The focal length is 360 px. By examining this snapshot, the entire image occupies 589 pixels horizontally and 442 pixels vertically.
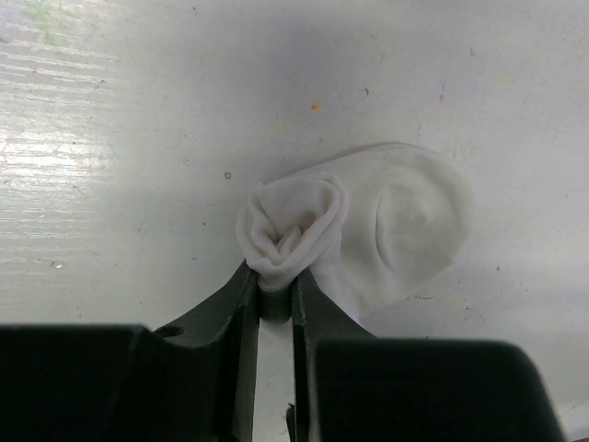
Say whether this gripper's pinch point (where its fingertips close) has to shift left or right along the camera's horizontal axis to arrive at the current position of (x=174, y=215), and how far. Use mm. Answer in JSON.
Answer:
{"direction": "left", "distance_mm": 42}

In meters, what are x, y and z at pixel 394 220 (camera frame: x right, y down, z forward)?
(0.049, -0.001, 0.174)

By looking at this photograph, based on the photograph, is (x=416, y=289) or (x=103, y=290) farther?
(x=416, y=289)

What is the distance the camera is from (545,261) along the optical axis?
0.758 feet

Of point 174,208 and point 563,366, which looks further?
point 563,366

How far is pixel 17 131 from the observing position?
115 mm

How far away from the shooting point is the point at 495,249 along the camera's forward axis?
0.211m

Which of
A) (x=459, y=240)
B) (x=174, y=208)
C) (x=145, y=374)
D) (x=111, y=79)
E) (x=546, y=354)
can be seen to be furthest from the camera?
(x=546, y=354)

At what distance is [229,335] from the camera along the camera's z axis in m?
0.074

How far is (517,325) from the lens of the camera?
0.257m

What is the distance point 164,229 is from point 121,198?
0.80 inches

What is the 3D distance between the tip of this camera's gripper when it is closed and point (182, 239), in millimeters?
41

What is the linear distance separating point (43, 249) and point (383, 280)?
0.490 ft

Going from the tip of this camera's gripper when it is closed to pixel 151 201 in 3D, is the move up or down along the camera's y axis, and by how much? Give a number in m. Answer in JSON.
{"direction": "up", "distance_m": 0.026}

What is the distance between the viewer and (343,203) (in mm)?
162

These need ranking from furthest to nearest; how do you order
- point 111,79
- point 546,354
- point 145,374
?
point 546,354 → point 111,79 → point 145,374

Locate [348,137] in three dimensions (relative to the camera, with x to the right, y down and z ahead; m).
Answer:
(0.023, -0.036, 0.150)

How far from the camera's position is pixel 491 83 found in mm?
158

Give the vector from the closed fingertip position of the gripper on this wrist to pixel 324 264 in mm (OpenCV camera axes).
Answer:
(20, 1, 15)

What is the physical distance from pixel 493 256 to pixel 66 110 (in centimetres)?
22.4

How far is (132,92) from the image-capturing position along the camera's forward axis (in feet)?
0.392

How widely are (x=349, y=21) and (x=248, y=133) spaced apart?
54 mm

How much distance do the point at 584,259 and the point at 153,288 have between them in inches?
10.78

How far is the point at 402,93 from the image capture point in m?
0.148

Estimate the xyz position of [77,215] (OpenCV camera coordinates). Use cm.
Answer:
(-8.0, -0.3, 13.3)

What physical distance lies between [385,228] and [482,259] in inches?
3.16

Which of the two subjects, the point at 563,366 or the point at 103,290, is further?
the point at 563,366
